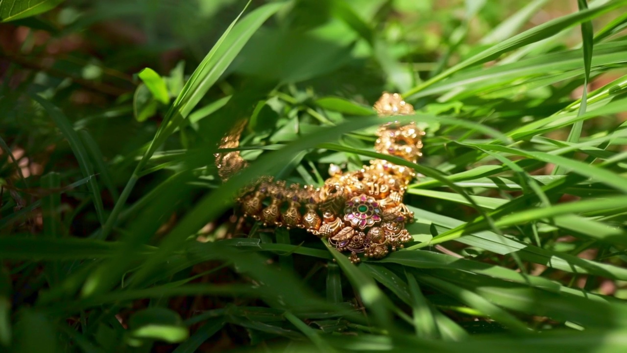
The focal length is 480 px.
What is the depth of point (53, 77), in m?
0.428
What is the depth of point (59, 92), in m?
0.423
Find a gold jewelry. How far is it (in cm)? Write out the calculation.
Position in the image: (344, 192)
Endpoints: (240, 204), (413, 176)
Size in the image = √((413 − 240)² + (204 − 176)²) = 175 px
Physical size ≈ 11.5 cm
Depth = focal length × physical size / size in the image = 480 × 11.5 / 175 = 31.5 cm
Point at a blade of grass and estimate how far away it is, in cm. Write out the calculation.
Position in the image: (77, 151)
Endpoints: (36, 95), (103, 223)
Size in the image = √((103 − 36)² + (223 − 95)²) = 144 px
Physical size ≈ 9.2 cm
Depth = focal length × physical size / size in the image = 480 × 9.2 / 144 = 30.7 cm
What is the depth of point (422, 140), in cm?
35.9
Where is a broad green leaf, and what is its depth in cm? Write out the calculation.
Position in the image: (156, 326)
Endpoints: (129, 324), (187, 328)
Size in the image = √((187 − 129)² + (328 − 324)²) = 58 px
Physical size ≈ 2.7 cm
Depth = focal length × physical size / size in the image = 480 × 2.7 / 58 = 22.3 cm
